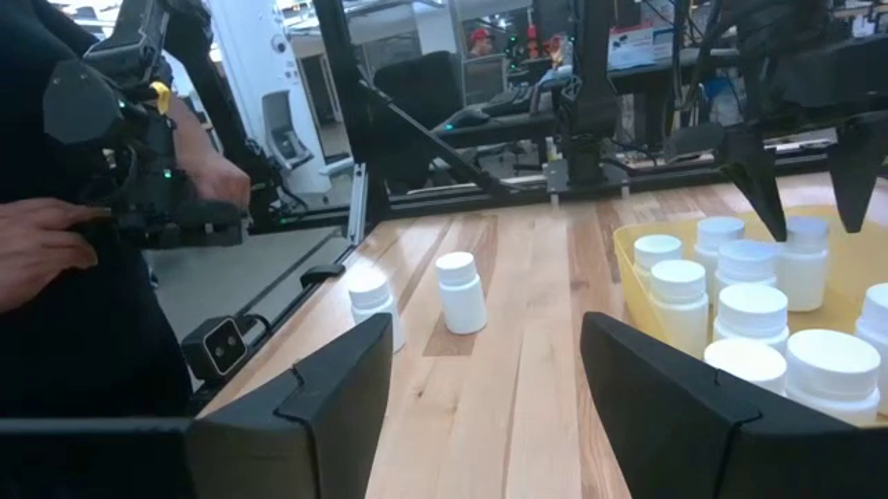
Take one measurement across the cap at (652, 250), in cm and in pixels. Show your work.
Real size ≈ 3.6 cm
Opposite edges: (635, 256), (679, 241)
Size in pixels = √((679 − 635)² + (256 − 241)²) = 46 px
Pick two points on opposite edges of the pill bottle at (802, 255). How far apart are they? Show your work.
Real size ≈ 7.7 cm
Opposite edges: (802, 216), (802, 311)
Size in pixels = 311 − 216 = 95 px
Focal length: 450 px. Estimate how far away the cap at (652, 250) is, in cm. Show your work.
Depth = focal length × real size ÷ size in pixels = 450 × 3.6 ÷ 46 = 35.2 cm
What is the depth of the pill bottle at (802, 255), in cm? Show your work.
Depth = focal length × real size ÷ size in pixels = 450 × 7.7 ÷ 95 = 36.5 cm
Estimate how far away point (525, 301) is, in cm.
46.4
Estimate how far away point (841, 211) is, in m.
0.334
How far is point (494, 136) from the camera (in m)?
1.216
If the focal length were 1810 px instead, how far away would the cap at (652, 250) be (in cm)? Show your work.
Depth = focal length × real size ÷ size in pixels = 1810 × 3.6 ÷ 46 = 141.7 cm
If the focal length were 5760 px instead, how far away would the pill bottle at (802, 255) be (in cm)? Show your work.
Depth = focal length × real size ÷ size in pixels = 5760 × 7.7 ÷ 95 = 466.9 cm
